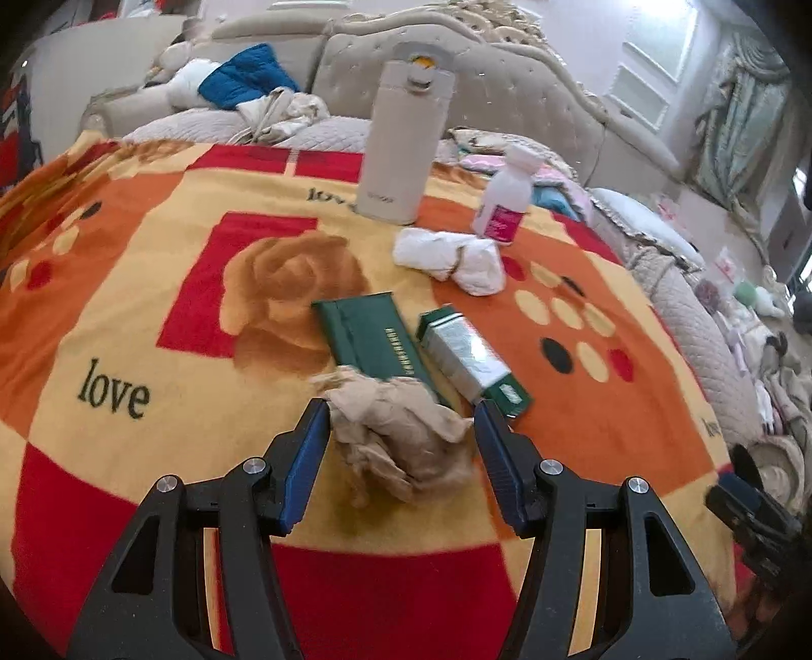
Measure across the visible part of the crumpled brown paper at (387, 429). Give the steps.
True size ~ 4.6 cm
Endpoints: (339, 446), (449, 408)
Apparent size = sqrt((449 - 339)**2 + (446 - 408)**2) = 116 px
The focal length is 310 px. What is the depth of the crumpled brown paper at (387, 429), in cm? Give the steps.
Distance = focal length * true size / apparent size = 310 * 4.6 / 116 = 12.3 cm
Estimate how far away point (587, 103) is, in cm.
109.6
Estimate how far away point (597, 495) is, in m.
0.07
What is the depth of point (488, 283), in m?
0.23
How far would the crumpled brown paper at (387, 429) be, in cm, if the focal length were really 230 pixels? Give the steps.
Distance = focal length * true size / apparent size = 230 * 4.6 / 116 = 9.1 cm
